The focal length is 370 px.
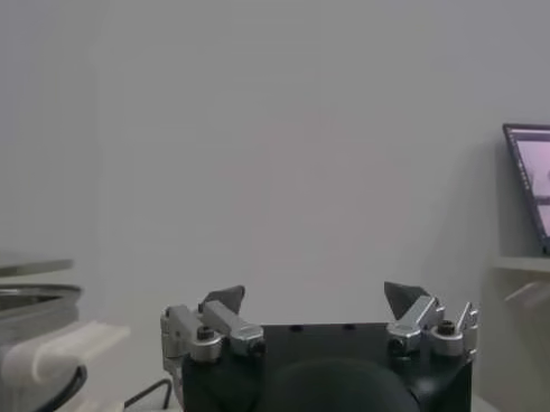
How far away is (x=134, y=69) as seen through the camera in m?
0.626

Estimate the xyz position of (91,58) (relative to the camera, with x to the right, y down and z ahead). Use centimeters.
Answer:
(-29.6, -23.9, 62.5)

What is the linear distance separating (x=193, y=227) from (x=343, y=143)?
0.289 metres

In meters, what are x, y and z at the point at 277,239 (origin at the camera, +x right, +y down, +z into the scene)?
(0.005, 0.055, 0.613)

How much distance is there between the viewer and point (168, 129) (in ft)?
2.031

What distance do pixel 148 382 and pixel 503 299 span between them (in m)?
0.618

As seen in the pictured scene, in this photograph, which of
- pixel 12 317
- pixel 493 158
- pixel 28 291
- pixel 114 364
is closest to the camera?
pixel 12 317

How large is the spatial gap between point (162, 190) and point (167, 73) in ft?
0.642

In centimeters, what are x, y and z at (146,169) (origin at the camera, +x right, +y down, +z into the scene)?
(-20.5, -5.8, 61.2)

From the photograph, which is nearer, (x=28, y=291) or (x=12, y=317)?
(x=12, y=317)

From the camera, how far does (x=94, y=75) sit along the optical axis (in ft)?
2.042

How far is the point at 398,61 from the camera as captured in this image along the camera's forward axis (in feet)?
2.153

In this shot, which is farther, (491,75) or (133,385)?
(491,75)

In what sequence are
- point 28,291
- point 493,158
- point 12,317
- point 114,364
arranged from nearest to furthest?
point 12,317
point 28,291
point 114,364
point 493,158

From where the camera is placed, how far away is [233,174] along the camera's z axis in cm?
61.7

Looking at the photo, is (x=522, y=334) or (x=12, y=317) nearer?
(x=12, y=317)

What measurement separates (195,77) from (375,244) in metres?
0.414

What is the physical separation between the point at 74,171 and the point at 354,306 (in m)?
0.502

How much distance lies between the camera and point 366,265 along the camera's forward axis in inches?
24.43

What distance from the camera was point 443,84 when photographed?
659 millimetres

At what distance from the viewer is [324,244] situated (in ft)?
2.029

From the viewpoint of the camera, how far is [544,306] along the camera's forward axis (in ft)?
1.781

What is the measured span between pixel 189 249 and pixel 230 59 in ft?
1.062
